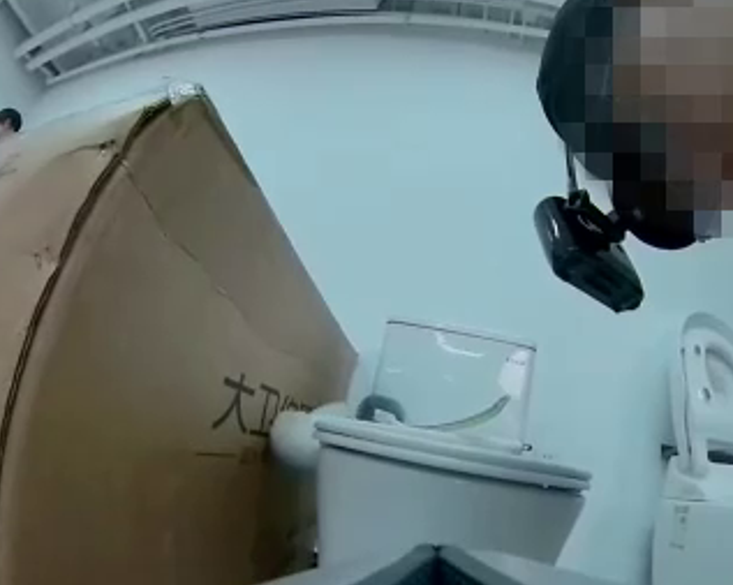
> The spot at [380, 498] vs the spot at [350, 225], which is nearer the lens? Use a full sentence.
Weighing the spot at [380, 498] against the spot at [350, 225] for camera distance, the nearer is the spot at [380, 498].
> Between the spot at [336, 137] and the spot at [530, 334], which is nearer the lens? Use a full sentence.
Between the spot at [530, 334] and the spot at [336, 137], the one that comes first in depth is the spot at [530, 334].
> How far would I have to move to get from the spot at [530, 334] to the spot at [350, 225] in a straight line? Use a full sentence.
The estimated distance from the spot at [350, 225] to the spot at [530, 334] is 0.70 m.
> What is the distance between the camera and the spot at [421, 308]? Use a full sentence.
The depth at the spot at [421, 308] is 1.06 m.
